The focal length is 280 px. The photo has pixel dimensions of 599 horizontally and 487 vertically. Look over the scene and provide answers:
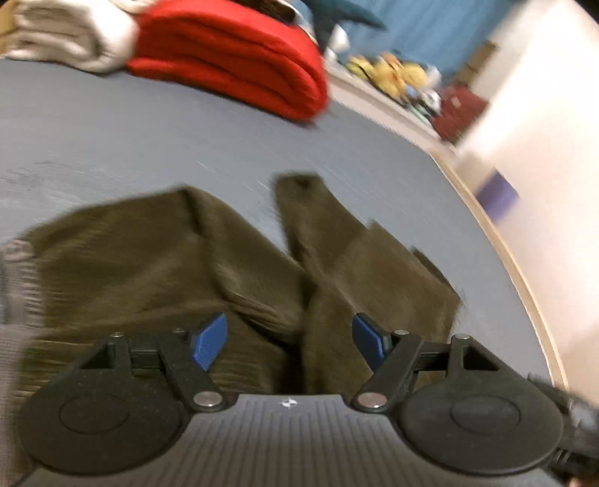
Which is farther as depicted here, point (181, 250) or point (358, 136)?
point (358, 136)

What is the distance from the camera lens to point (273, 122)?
0.755 meters

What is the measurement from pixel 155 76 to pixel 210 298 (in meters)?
0.734

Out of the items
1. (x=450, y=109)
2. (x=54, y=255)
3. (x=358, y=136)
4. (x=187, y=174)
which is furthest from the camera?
(x=450, y=109)

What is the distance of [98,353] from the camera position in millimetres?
70

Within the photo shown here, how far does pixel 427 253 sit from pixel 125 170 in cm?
69.9

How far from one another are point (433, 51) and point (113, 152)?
2.242 m

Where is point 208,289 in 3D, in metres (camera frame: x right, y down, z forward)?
(-0.091, 0.043, 0.298)

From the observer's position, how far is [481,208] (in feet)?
3.661

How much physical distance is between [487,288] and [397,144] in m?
0.905

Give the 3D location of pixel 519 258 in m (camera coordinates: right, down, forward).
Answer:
(1.224, 0.042, 1.099)

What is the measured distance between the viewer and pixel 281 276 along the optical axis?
34.1 cm

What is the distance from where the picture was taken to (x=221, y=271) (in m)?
0.318

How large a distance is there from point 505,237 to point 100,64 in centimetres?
194.5

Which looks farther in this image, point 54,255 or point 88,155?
point 88,155

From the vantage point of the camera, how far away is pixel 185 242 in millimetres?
332

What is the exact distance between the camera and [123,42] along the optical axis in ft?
1.655

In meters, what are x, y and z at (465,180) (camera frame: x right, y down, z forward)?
(1.100, -0.439, 1.447)

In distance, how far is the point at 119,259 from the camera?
10.92 inches

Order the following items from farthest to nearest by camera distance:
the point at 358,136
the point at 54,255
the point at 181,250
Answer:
the point at 358,136 > the point at 181,250 > the point at 54,255

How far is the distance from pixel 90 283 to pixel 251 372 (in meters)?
0.194

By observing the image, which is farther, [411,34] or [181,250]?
[411,34]

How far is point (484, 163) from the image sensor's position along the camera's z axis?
1.411 metres
